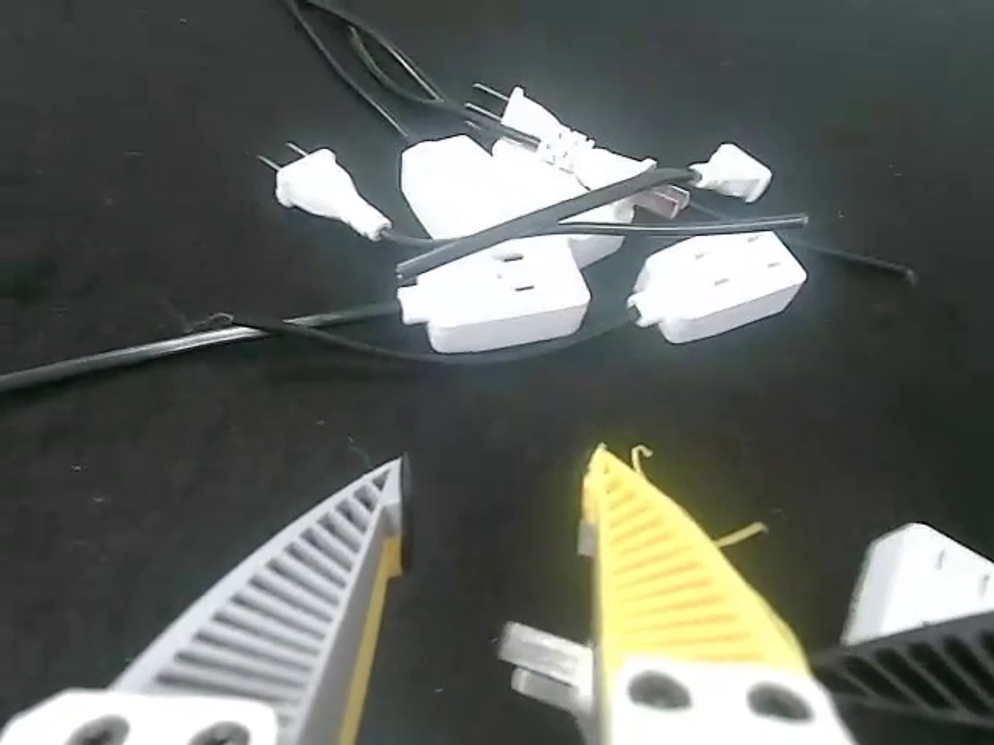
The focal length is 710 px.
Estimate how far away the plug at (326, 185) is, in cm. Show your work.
True span ≈ 2.0 cm
Endpoints: (316, 215), (336, 161)
Apparent span = sqrt((336 - 316)^2 + (215 - 161)^2) = 58 px
Distance = focal length * true span / apparent span = 710 * 2.0 / 58 = 24.5 cm
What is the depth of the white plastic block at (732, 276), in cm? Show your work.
True span ≈ 5.6 cm
Endpoints: (637, 308), (792, 257)
Apparent span = sqrt((792 - 637)^2 + (308 - 257)^2) = 163 px
Distance = focal length * true span / apparent span = 710 * 5.6 / 163 = 24.4 cm
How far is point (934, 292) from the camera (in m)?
0.27
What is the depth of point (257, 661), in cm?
8.1
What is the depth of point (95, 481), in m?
0.18
